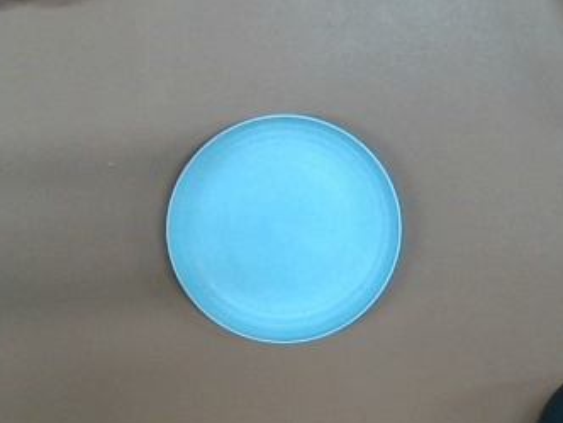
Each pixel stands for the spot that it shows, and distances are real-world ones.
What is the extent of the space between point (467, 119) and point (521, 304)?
7.07 inches

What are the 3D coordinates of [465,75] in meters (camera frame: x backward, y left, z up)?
(-0.561, -0.156, 0.115)

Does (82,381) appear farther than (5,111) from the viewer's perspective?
Yes

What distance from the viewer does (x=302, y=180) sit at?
1.890ft

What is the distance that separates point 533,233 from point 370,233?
0.15 m

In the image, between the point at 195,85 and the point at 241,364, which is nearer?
the point at 195,85

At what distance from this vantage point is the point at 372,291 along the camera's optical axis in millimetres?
583

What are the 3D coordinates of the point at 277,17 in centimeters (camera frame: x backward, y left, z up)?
(-55.2, 0.3, 15.9)

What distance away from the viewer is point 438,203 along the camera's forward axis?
58.3cm

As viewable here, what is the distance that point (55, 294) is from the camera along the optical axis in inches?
23.47

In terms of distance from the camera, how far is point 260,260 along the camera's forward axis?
0.59 m

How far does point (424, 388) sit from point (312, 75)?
1.010ft

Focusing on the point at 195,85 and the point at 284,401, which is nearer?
the point at 195,85

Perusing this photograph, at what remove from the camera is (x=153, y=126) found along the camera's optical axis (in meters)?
0.57

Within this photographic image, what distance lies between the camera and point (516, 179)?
0.58m

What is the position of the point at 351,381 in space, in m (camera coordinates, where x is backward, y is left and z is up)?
(-0.614, -0.067, -0.161)

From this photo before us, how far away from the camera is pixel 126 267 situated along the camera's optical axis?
593 millimetres

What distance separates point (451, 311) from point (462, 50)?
23.3cm

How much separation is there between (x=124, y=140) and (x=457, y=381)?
1.239 feet

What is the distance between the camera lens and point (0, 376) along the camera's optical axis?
2.003 feet

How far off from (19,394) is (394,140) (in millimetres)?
420
